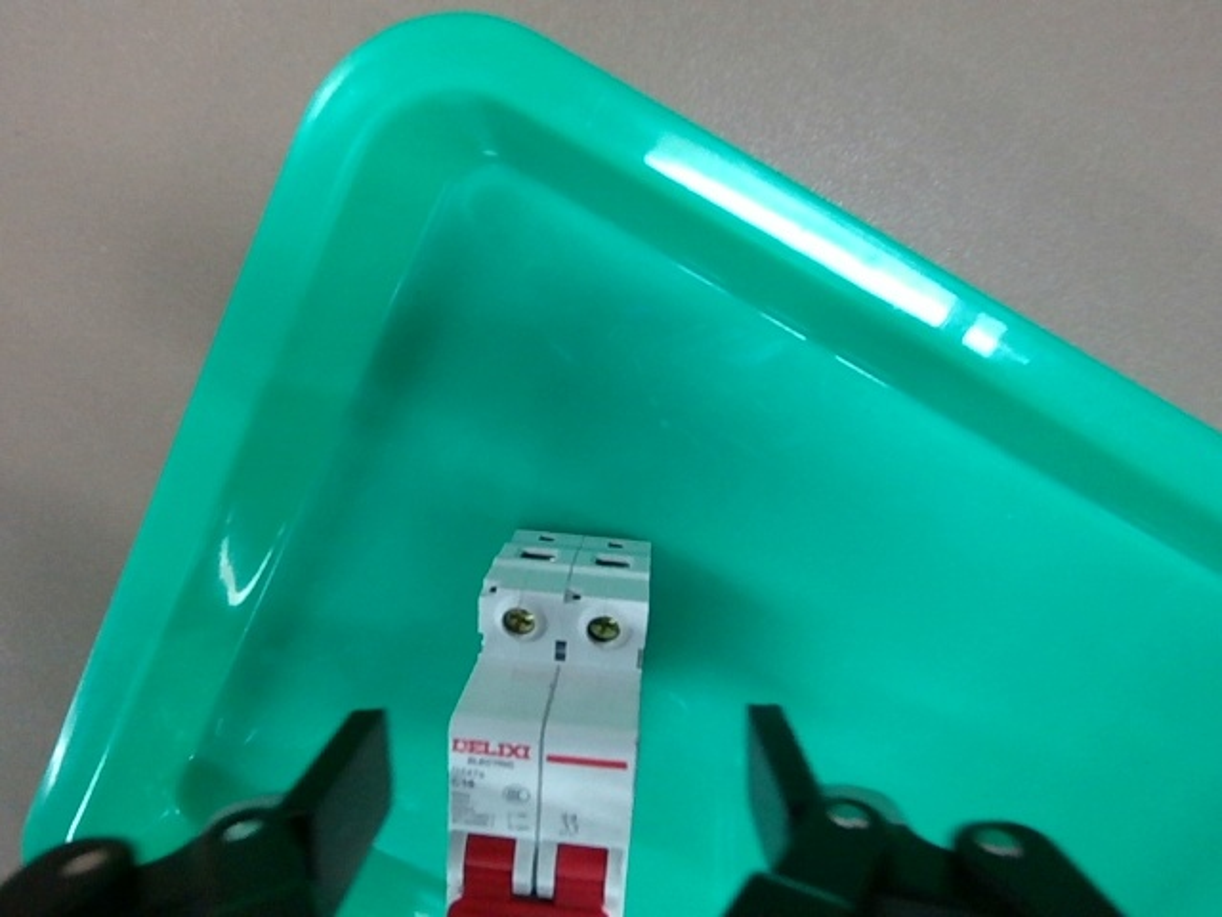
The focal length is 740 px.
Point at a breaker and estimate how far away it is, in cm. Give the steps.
Pixel: (554, 747)
Edges: (451, 720), (638, 735)
Apparent size = sqrt((638 - 451)^2 + (735 - 720)^2) = 188 px
Actual size: about 3.6 cm
Distance from the camera = focal length * actual size / apparent size = 740 * 3.6 / 188 = 14.2 cm
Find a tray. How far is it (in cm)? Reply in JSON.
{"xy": [860, 497], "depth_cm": 18.7}
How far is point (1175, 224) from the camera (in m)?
0.169
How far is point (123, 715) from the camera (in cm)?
18.6
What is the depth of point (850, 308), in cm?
15.4
